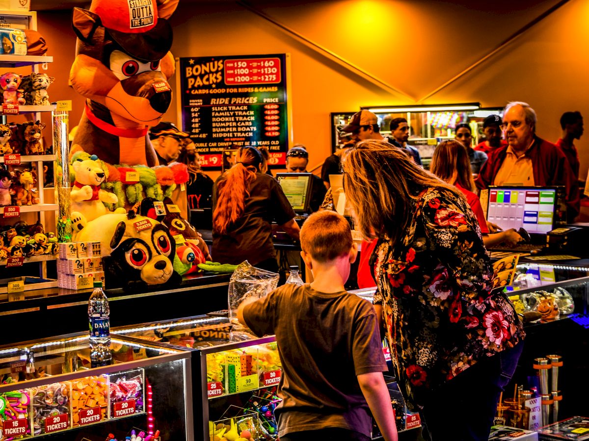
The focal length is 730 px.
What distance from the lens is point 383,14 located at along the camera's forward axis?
34.1ft

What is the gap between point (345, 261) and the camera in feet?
7.34

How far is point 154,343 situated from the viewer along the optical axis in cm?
259

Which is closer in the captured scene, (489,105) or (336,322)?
(336,322)

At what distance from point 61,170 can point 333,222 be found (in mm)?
2297

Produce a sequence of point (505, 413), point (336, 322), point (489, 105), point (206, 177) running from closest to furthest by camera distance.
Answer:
point (336, 322) → point (505, 413) → point (206, 177) → point (489, 105)

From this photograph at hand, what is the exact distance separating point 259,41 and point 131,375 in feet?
27.9

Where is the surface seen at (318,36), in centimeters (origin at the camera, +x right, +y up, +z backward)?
(34, 261, -1039)

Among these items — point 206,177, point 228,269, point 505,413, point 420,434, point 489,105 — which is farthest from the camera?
point 489,105

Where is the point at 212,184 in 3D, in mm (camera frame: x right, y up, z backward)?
(-944, 409, -8422)

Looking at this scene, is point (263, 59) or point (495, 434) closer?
point (495, 434)

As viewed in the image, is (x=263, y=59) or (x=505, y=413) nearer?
(x=505, y=413)

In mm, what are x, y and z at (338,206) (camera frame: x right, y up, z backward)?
(343, 109, -5723)

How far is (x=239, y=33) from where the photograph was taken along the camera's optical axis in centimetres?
1038

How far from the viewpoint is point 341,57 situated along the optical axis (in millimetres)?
10375

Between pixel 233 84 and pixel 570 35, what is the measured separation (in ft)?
15.2

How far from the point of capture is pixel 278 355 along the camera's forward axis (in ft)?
9.07

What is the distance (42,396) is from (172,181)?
2429 mm

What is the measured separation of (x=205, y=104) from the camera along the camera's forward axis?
34.0 feet

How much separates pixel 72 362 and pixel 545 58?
9.02 metres

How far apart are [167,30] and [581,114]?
695 cm

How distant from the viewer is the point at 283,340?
7.18 ft

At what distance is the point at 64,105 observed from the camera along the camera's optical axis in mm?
4047
